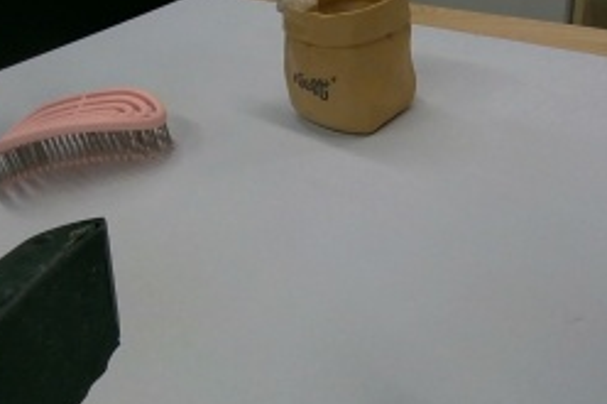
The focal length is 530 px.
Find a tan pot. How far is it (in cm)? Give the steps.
Position in the image: (346, 55)
Edges: (285, 55), (409, 55)
Apparent size = 409 - 285 = 124 px
Real size ≈ 7.5 cm
Distance = focal length · real size / apparent size = 530 · 7.5 / 124 = 32.1 cm
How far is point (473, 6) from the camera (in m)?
1.52
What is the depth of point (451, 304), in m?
0.21
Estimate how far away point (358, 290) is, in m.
0.23
